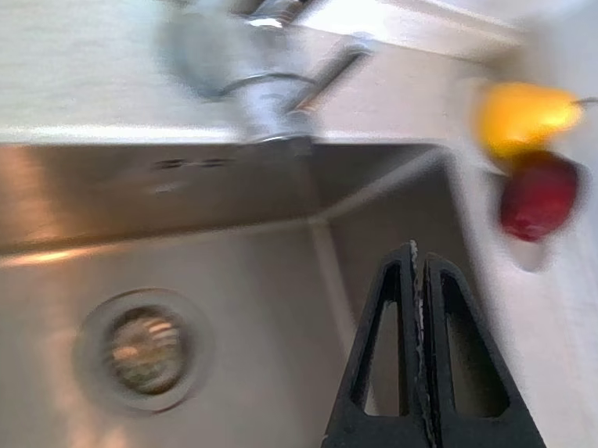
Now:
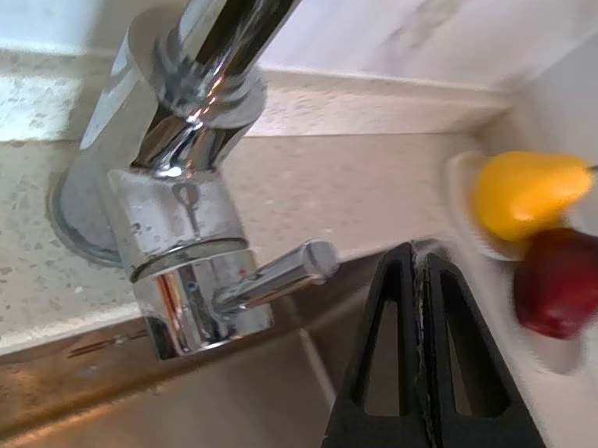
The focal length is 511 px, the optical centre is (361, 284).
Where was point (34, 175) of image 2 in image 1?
[154, 20]
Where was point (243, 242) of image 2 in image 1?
[303, 84]
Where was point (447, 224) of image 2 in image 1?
[453, 134]
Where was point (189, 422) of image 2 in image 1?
[214, 272]
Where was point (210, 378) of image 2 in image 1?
[235, 242]
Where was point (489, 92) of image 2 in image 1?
[503, 27]
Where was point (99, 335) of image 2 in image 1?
[182, 150]
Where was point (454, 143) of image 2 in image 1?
[471, 69]
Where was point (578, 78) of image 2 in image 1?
[586, 25]
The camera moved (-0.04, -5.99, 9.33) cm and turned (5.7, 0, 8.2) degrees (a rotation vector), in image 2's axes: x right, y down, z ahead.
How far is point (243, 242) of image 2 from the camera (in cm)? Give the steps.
Match in image 1: (303, 84)
Lens distortion: small
Without the rotation = (303, 84) rotated by (-5.7, 0, -8.2) degrees = (281, 150)
Parallax in y = 150 - 242 = -92 px
Pixels from centre = 150 - 284 = -134 px
Depth = (focal length * move down - pixels from centre * move ahead) / parallax = (511 * (-5.99) - (-134) * 9.33) / (-92) = (-3060.89 - (-1250.22)) / (-92) = -1810.67 / (-92) = 19.7 cm
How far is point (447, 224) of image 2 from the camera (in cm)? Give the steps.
Match in image 1: (453, 134)
Lens distortion: small
Without the rotation = (453, 134) rotated by (-5.7, 0, -8.2) degrees = (433, 176)
Parallax in y = 176 - 224 = -48 px
Pixels from centre = 176 - 284 = -108 px
Depth = (focal length * move down - pixels from centre * move ahead) / parallax = (511 * (-5.99) - (-108) * 9.33) / (-48) = (-3060.89 - (-1007.64)) / (-48) = -2053.25 / (-48) = 42.8 cm
